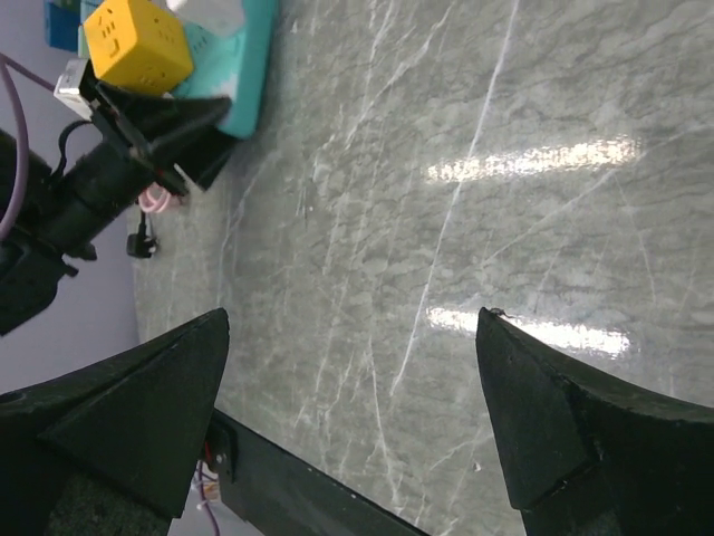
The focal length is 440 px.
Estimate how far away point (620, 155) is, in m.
0.218
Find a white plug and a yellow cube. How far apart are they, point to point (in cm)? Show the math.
White plug: pixel (221, 17), depth ≈ 37.4 cm
Yellow cube: pixel (137, 44), depth ≈ 35.3 cm
Difference in the image plane ≈ 7.0 cm
Depth difference = 37.4 - 35.3 = 2.1 cm
Distance = √(difference in the image plane² + depth difference²) = √(7.0² + 2.1²) = 7.3 cm
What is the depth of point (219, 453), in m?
0.562
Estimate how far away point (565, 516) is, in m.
0.082
